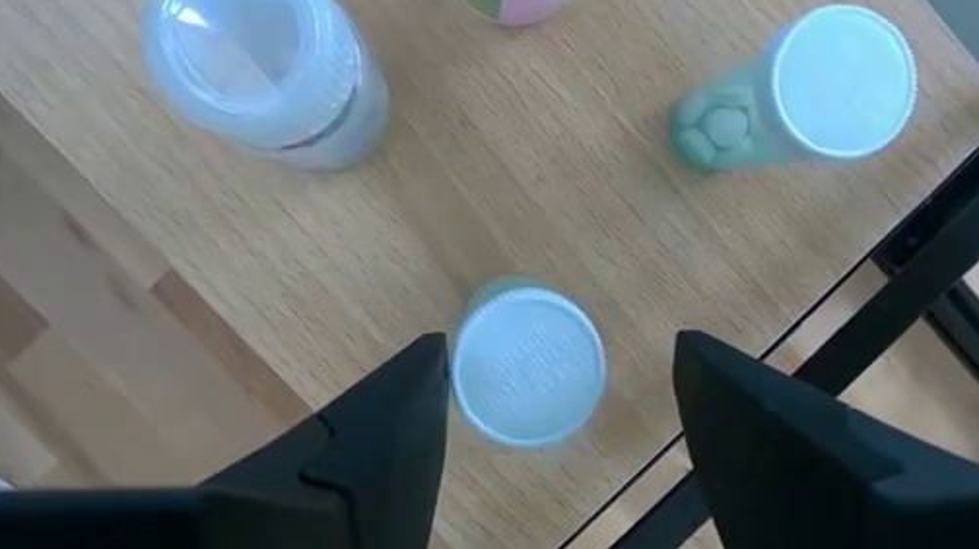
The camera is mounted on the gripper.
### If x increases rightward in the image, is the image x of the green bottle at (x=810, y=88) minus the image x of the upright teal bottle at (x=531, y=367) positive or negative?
Positive.

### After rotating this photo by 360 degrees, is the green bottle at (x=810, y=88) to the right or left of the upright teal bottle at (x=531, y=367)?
Right.

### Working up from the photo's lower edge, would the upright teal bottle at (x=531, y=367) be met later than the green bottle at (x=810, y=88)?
No.

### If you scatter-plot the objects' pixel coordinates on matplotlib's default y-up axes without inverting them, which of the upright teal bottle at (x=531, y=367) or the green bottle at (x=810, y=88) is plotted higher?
The upright teal bottle.

